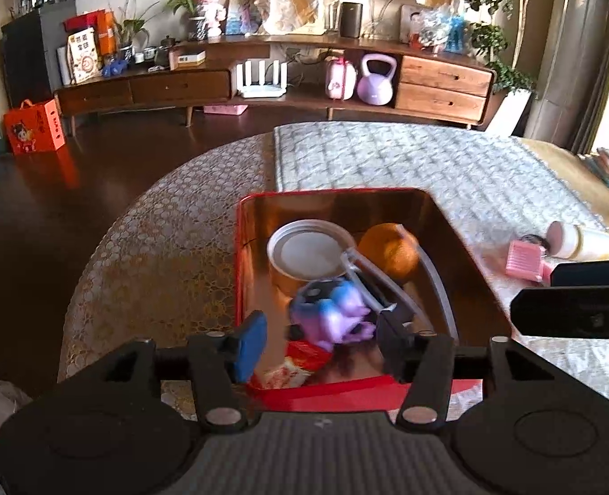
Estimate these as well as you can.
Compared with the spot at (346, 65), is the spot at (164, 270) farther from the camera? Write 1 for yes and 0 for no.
0
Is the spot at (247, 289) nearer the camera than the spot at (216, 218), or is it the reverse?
the spot at (247, 289)
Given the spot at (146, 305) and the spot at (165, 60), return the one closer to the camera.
the spot at (146, 305)
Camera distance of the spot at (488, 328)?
about 21.9cm
